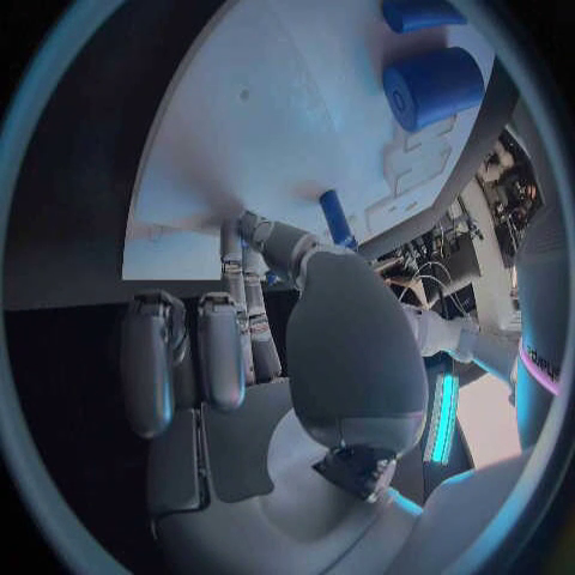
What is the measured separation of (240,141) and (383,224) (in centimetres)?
28.8

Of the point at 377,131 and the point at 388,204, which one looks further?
the point at 388,204

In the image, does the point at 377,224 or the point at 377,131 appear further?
the point at 377,224

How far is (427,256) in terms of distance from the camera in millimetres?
665

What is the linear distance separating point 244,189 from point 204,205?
3.1 cm

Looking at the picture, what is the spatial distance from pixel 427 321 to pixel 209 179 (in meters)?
0.48

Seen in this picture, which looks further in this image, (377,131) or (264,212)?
(264,212)

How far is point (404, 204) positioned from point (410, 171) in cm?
11.5

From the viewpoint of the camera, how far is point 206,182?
8.7 cm

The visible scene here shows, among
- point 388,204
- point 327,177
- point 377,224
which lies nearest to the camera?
point 327,177

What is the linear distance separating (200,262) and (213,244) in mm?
40

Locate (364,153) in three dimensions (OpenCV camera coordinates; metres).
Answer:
(0.066, -0.087, 0.104)

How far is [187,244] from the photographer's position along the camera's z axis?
0.14m

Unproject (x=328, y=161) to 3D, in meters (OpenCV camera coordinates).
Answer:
(0.035, -0.076, 0.105)

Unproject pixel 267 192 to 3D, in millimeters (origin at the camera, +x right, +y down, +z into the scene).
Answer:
(-12, -59, 117)

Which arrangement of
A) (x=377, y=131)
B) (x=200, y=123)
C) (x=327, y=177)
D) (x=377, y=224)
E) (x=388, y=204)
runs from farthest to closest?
(x=377, y=224) → (x=388, y=204) → (x=327, y=177) → (x=377, y=131) → (x=200, y=123)

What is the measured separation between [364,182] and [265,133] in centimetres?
11.5

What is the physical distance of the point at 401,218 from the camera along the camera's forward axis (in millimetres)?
268

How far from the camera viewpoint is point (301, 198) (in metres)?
0.14

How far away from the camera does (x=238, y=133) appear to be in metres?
0.07

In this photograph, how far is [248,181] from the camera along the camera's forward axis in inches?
3.99

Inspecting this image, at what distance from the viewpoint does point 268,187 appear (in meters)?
0.11

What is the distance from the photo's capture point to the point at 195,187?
8.7 cm
